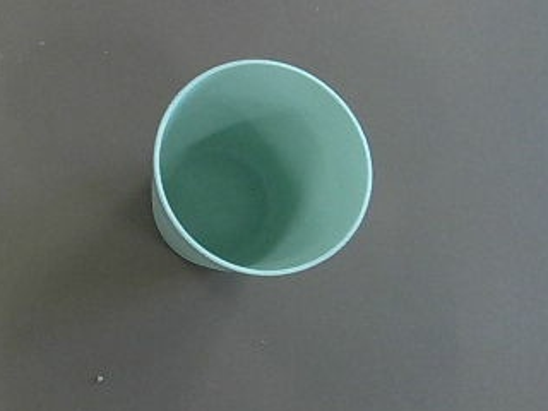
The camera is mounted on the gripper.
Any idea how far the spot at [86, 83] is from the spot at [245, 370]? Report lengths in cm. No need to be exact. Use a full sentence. The spot at [86, 83] and the spot at [245, 370] sit about 14 cm from each other.
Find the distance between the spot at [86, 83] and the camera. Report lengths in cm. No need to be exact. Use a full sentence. The z-distance from the camera to the spot at [86, 83] is 34 cm.
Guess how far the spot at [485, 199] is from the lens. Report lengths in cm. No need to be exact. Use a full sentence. By my estimate, the spot at [485, 199] is 39 cm from the camera.
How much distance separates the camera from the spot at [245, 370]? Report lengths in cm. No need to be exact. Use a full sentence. From the viewpoint of this photo, the spot at [245, 370] is 34 cm away.
